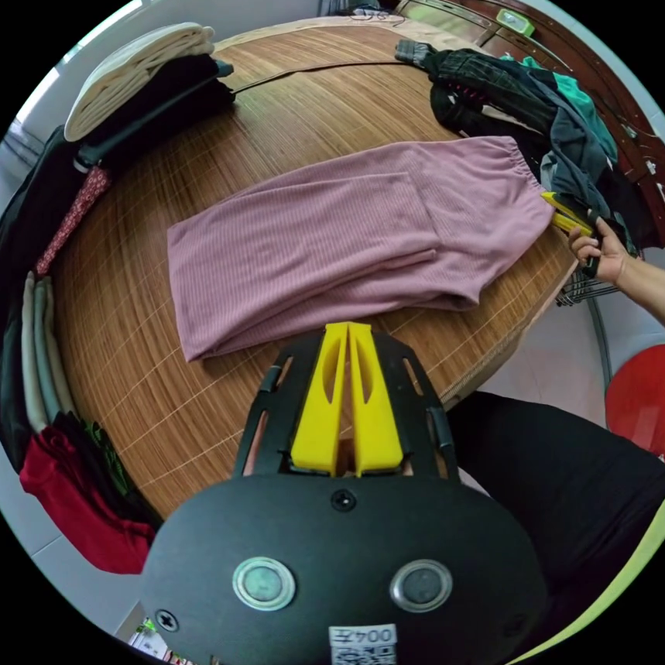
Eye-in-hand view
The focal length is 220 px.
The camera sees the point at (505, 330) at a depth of 32.4 cm.
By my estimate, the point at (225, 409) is 31.2 cm from the camera.
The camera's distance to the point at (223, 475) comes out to 30.2 cm.
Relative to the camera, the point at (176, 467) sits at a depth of 30.1 cm.
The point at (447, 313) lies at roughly 32.5 cm from the camera.
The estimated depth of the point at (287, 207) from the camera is 30.5 cm.
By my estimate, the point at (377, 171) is 32.3 cm from the camera.
